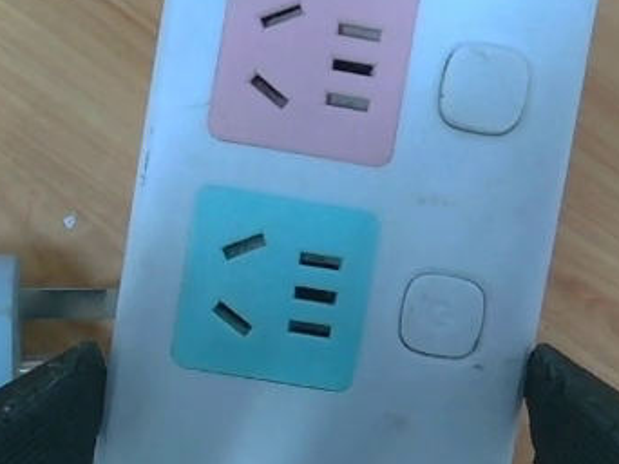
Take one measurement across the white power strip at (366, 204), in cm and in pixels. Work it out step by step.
True size ≈ 7.3 cm
Opposite edges: (140, 168), (553, 234)
Size in the image = √((553 − 140)² + (234 − 168)²) = 418 px
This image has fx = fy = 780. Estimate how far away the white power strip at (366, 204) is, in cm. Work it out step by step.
Distance from the camera = focal length × true size / size in the image = 780 × 7.3 / 418 = 13.6 cm
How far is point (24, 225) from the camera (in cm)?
17.1
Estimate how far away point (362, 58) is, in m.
0.133
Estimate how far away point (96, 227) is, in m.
0.171
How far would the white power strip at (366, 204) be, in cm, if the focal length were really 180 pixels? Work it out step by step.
Distance from the camera = focal length × true size / size in the image = 180 × 7.3 / 418 = 3.1 cm
